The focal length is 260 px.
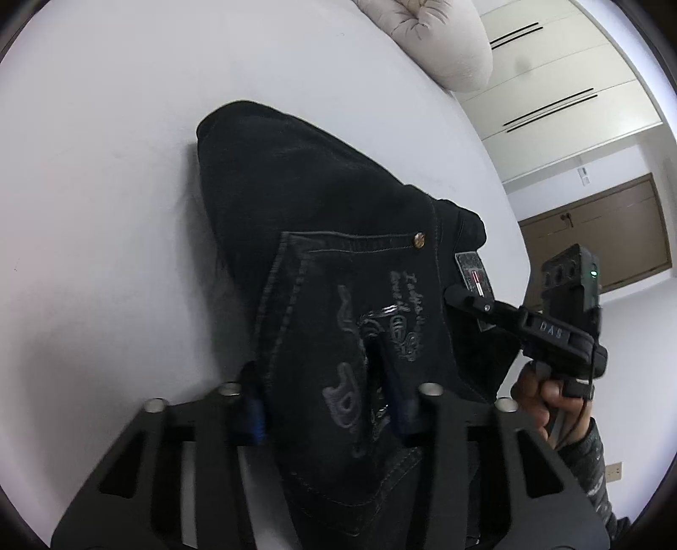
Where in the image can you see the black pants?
[338,253]

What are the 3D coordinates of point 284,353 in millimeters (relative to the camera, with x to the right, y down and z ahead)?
(-17, 24, 81)

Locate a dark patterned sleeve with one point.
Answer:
(593,465)

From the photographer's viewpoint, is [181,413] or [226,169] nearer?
[181,413]

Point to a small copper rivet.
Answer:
(419, 240)

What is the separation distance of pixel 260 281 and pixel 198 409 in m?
0.047

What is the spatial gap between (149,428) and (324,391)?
0.060 meters

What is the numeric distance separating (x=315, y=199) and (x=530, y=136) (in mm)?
2549

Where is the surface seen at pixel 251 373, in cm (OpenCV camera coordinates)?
(-3.1, 3.4, 8.6)

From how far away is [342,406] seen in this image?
8.4 cm

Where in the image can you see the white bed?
[105,190]

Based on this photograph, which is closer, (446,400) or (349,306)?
(446,400)

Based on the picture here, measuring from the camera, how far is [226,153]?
0.093 m

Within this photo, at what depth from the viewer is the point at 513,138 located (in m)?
1.696

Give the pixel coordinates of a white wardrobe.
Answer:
(562, 71)

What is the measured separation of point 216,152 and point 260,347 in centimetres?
8.1

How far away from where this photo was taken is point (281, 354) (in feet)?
0.264

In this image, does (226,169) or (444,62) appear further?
(444,62)

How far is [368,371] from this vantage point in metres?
0.097

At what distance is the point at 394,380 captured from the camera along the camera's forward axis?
0.270 ft

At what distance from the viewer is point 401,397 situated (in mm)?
74

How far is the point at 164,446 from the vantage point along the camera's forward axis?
0.167ft

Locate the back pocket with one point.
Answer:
(347, 313)
